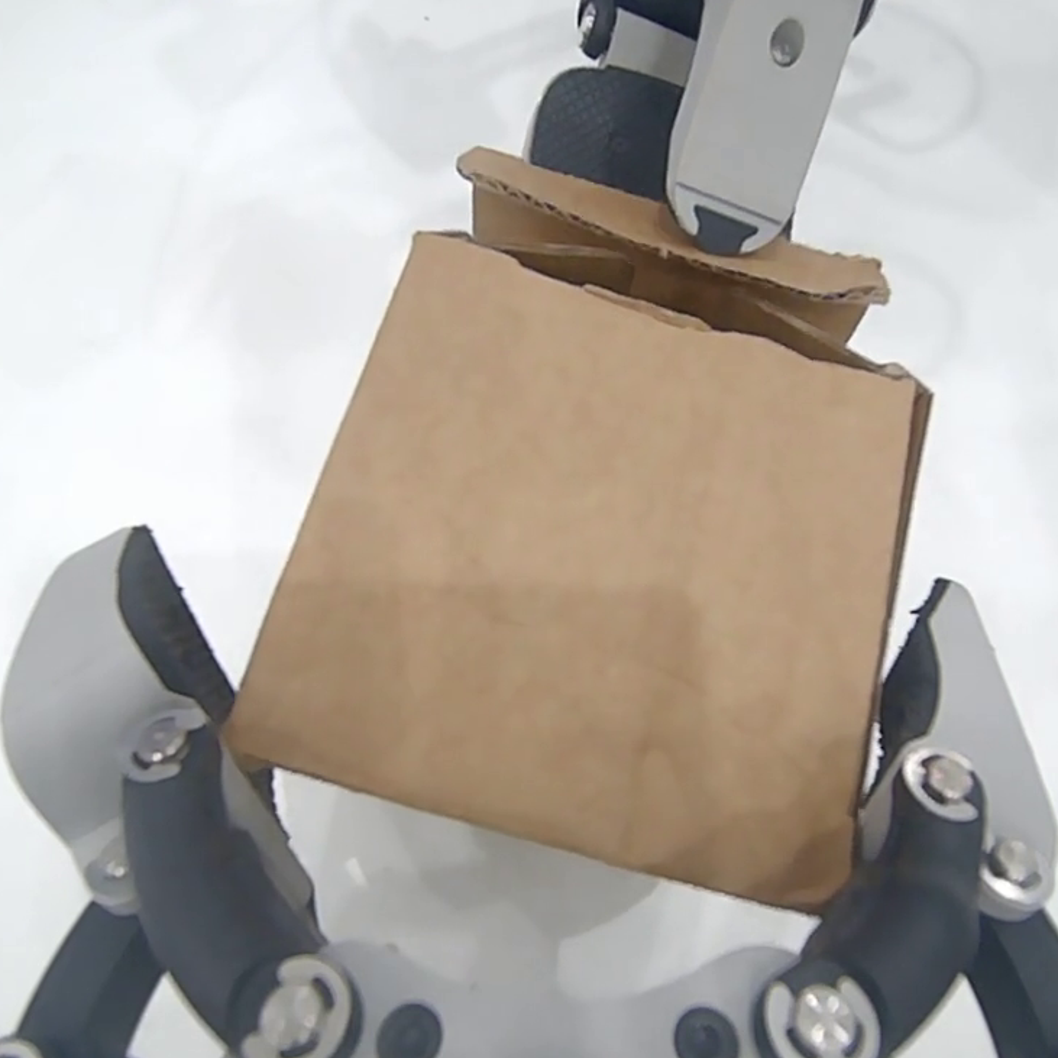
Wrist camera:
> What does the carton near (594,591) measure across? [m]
About 0.080 meters.
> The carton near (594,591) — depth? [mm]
I'd say 90 millimeters.
